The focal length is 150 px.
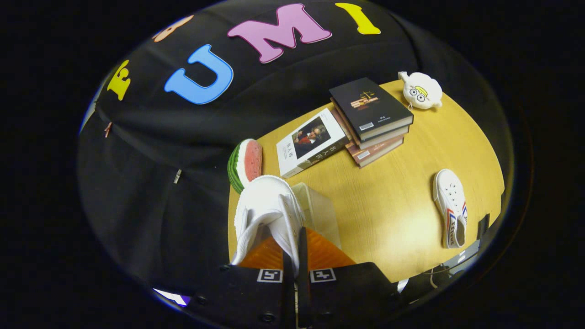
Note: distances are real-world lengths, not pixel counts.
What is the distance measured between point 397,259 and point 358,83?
2.066 ft

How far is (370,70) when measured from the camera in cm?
48.0

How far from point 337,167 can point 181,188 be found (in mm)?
961

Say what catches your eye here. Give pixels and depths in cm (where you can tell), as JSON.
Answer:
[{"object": "clear storage box", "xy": [320, 209]}, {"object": "wooden table", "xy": [388, 200], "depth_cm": 33.0}, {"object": "white shoe", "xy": [267, 209]}, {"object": "white plush toy", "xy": [421, 90]}, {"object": "watermelon-slice toy", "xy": [246, 165], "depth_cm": 51.4}, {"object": "white book", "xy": [311, 143], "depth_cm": 46.8}]

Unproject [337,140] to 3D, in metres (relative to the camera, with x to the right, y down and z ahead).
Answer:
(0.116, -0.096, 0.407)

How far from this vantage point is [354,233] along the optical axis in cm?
34.3

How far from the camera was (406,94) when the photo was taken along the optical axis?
341 millimetres

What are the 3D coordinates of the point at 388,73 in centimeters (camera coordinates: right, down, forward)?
(45.6, -55.3, 47.8)

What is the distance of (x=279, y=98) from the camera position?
61.6 centimetres

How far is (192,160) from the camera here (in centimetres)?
82.6

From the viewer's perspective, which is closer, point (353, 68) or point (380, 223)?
point (380, 223)

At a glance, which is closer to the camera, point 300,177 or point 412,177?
point 412,177

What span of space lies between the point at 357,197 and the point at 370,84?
427 millimetres

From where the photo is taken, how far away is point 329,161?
0.478 m

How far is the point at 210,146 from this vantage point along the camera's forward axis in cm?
78.0

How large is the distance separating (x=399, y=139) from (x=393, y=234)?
0.291 m

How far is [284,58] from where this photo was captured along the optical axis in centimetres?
43.7
